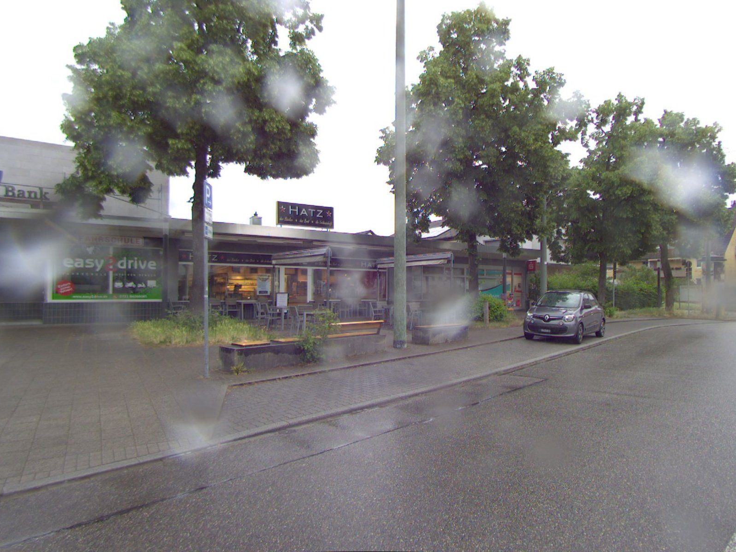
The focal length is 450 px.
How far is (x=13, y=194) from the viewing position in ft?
51.3

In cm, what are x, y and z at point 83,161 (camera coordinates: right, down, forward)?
(-692, -267, 1111)

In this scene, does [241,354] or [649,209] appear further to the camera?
[649,209]

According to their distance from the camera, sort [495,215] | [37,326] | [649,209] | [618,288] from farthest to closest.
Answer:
[618,288], [649,209], [495,215], [37,326]

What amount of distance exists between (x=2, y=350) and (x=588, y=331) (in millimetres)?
16347

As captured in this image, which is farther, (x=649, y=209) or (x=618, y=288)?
(x=618, y=288)

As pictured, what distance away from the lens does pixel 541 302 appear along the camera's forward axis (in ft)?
45.4

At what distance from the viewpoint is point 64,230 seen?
1686 centimetres

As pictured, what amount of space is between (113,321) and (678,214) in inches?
1248

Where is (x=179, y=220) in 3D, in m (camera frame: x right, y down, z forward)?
(-7.26, -2.05, 17.55)

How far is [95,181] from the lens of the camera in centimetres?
1137

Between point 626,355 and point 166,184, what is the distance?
17.0 metres

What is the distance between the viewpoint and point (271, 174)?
1683 centimetres

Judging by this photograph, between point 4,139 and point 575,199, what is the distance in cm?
2466

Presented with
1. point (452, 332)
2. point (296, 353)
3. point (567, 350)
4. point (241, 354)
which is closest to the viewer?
point (241, 354)

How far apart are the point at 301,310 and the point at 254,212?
14724 mm

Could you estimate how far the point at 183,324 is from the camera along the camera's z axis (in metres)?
13.0

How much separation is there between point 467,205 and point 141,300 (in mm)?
13904

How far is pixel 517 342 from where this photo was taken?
41.4 ft

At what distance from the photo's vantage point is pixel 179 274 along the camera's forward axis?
63.1 ft

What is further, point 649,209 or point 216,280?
point 216,280

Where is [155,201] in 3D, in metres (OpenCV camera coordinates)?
(-8.43, -2.85, 18.05)

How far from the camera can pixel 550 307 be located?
1359cm
